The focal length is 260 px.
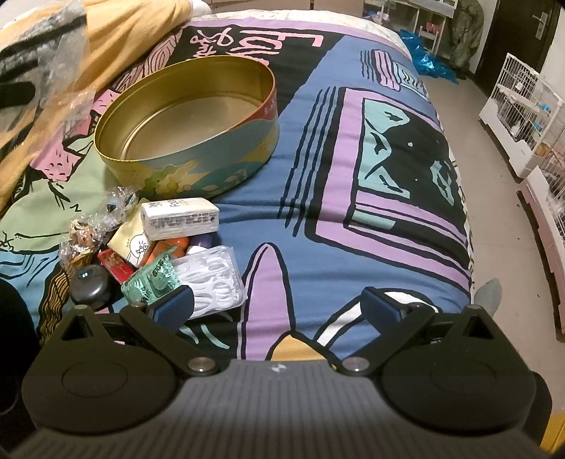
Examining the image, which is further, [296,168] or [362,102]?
[362,102]

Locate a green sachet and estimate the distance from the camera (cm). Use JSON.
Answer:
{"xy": [152, 279], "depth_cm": 21.8}

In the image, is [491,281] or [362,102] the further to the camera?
[491,281]

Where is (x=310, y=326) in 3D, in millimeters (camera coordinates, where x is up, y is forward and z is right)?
(-95, 232, 29)

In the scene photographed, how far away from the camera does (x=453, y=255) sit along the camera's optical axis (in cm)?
28.9

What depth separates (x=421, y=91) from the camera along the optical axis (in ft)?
1.582

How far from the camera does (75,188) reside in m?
0.310

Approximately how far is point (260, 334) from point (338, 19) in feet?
3.115

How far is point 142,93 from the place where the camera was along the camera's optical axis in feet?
1.251

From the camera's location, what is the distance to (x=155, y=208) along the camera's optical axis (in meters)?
0.235

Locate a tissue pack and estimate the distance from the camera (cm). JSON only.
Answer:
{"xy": [180, 219], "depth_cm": 24.1}

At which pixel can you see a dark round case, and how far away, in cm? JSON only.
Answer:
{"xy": [90, 282], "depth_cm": 23.6}

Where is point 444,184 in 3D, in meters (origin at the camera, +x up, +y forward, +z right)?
(0.061, 0.341, 0.251)

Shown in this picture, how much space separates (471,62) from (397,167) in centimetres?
299.2

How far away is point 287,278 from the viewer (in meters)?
0.262

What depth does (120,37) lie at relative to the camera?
1.474 ft

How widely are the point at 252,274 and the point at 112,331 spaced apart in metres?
0.195

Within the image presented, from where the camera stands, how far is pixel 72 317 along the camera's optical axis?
0.212ft

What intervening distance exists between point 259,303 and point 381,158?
257 mm

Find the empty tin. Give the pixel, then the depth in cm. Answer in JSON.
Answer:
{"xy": [191, 124], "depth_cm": 40.5}

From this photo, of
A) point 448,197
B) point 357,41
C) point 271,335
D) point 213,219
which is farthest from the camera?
point 357,41
